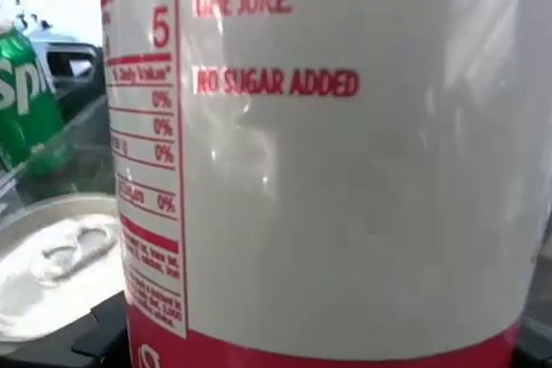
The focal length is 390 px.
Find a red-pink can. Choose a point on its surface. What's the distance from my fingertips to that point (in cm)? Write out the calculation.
Where the fingertips would meet: pixel (292, 284), depth ~ 11.0 cm
Red-pink can: pixel (348, 202), depth ~ 4.6 cm
Ahead = object depth - fingertip depth = 4.6 - 11.0 = -6.4 cm
Right of the fingertips ~ 0.1 cm
Down from the fingertips ~ -2.1 cm
Total distance = sqrt(ahead**2 + right**2 + down**2) = sqrt((-6.4)**2 + 0.1**2 + (-2.1)**2) = 6.7 cm
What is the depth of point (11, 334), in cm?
9.3
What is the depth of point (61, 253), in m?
0.11
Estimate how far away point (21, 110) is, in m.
0.31
